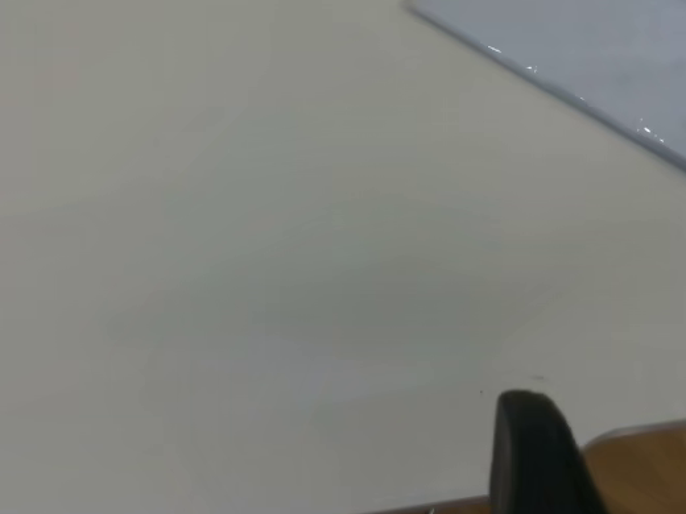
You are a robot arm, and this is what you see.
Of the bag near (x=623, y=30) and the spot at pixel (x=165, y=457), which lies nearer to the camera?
That's the spot at pixel (x=165, y=457).
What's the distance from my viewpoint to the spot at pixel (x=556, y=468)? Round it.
10 centimetres from the camera.
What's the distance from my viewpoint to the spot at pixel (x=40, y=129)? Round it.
About 58 centimetres from the camera.
